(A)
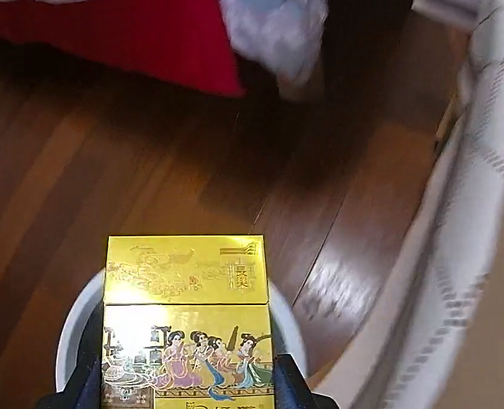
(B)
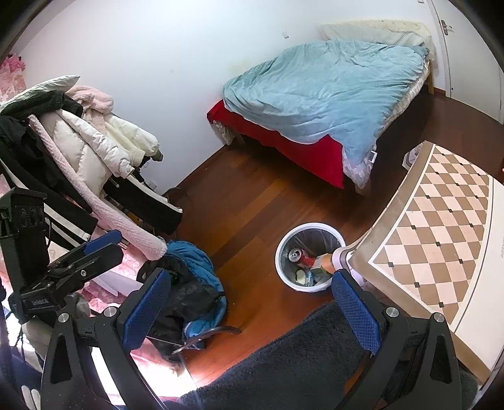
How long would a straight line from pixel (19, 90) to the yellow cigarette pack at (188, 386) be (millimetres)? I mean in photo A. I get 1260 millimetres.
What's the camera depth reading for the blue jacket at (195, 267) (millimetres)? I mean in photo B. Looks like 937 millimetres.
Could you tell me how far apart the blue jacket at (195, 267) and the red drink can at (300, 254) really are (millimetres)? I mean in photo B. My estimate is 539 millimetres.
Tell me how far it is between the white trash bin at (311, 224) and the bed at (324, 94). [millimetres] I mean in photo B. About 591 millimetres.
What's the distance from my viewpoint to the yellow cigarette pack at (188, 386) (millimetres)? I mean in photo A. Maybe 101 millimetres.
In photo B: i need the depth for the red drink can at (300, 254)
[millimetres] It's 692 millimetres away.
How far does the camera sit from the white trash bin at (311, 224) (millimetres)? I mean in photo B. Somewhere near 691 millimetres.
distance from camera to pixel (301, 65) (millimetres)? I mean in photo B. That's 1358 millimetres.
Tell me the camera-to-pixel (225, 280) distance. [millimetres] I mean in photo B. Looks like 1031 millimetres.
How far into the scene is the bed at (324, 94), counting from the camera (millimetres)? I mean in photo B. Estimated at 710 millimetres.
